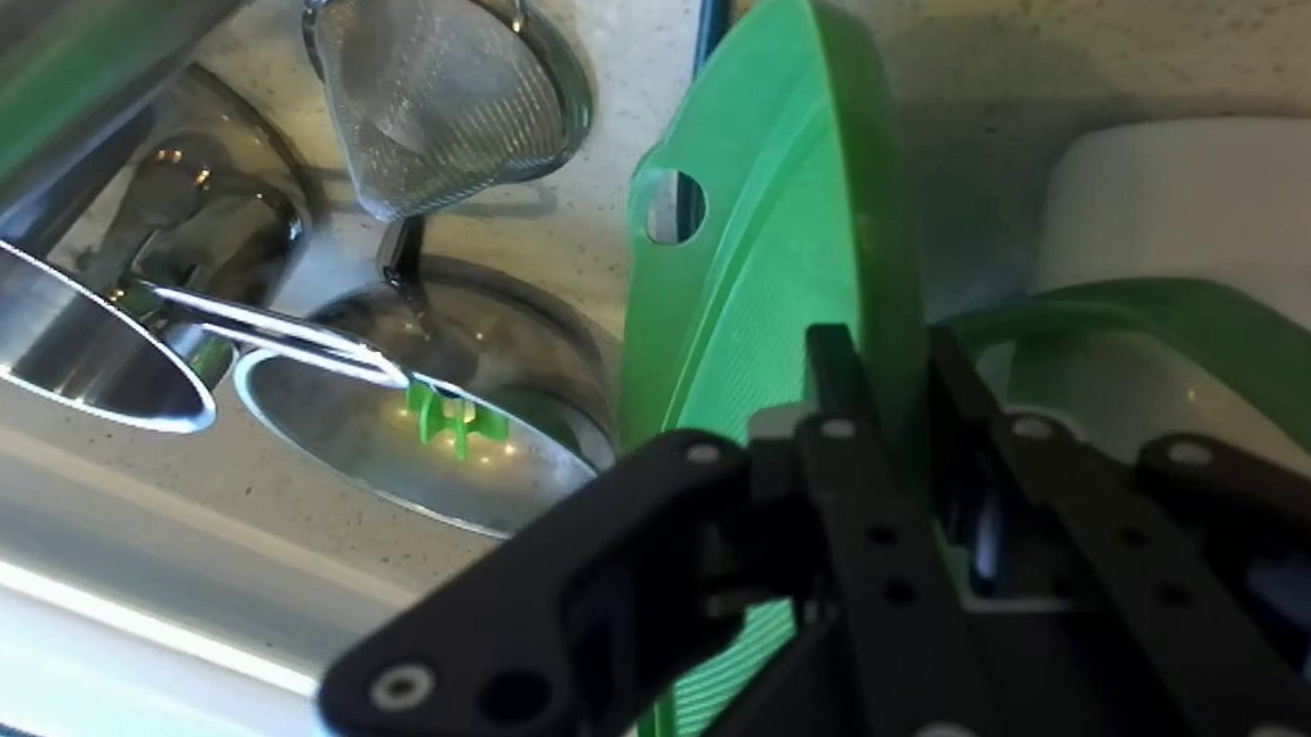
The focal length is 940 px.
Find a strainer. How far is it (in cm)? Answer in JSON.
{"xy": [448, 67], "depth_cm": 28.6}
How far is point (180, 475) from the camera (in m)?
0.54
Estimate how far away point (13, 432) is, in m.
0.51
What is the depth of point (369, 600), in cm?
56.0
